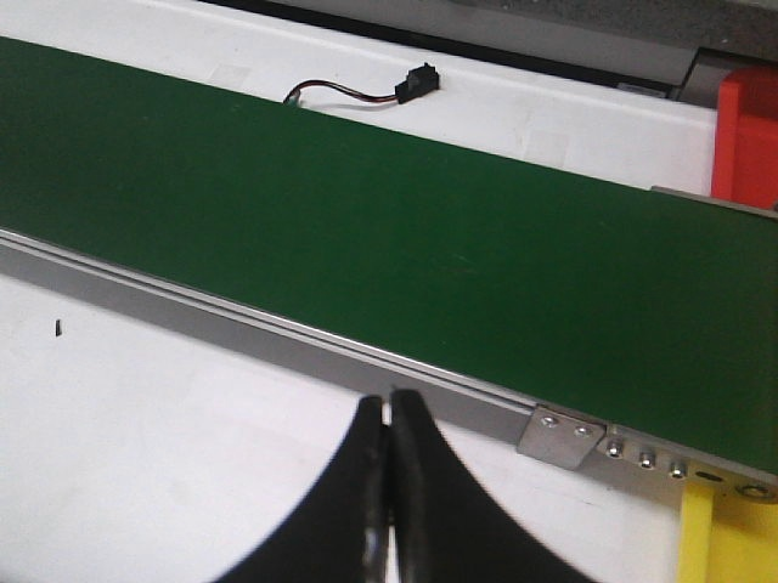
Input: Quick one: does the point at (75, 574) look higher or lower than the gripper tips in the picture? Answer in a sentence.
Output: In the picture, the point at (75, 574) appears lower than the gripper tips.
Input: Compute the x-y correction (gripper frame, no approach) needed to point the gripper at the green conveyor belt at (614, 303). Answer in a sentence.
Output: Shift 11.5 centimetres to the right and 5.2 centimetres down.
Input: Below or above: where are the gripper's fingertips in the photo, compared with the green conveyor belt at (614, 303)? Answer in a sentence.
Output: The gripper's fingertips appear below the green conveyor belt at (614, 303) in the photo.
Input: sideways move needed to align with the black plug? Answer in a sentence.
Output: It's 2.5 centimetres to the right.
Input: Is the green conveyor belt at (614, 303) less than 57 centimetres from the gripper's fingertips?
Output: Yes
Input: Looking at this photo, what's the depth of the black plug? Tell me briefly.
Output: 49.9 centimetres or so.
